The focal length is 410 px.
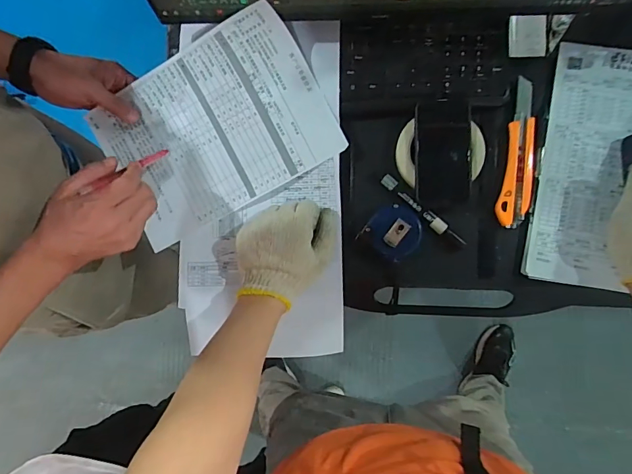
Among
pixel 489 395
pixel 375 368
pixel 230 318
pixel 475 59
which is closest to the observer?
pixel 230 318

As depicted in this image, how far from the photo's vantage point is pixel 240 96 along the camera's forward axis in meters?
0.539

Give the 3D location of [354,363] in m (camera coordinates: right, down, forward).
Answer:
(0.132, 0.435, 1.422)

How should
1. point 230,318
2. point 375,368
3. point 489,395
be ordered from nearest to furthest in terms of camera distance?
1. point 230,318
2. point 489,395
3. point 375,368

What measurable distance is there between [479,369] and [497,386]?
0.157 meters

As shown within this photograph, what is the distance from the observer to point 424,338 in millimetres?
1400

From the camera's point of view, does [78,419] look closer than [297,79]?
No

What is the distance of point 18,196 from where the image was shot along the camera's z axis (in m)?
0.470

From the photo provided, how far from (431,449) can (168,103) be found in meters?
0.556

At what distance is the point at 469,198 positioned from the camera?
51.7cm

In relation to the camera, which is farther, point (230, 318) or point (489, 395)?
point (489, 395)

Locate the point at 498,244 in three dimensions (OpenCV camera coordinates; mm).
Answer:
(231, 10, 525)

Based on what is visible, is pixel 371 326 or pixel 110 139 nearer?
pixel 110 139

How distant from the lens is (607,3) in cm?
44.7

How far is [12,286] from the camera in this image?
1.422ft

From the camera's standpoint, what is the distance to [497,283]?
1.748 feet

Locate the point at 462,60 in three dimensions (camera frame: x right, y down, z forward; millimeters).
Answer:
(182, -220, 515)

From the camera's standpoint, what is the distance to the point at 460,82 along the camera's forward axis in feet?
1.685

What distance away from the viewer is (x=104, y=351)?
1.500 meters

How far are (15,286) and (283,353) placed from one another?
1.100 feet

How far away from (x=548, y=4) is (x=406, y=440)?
537 mm

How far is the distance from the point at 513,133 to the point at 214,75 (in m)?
0.386

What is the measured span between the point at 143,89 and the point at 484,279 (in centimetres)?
50.9
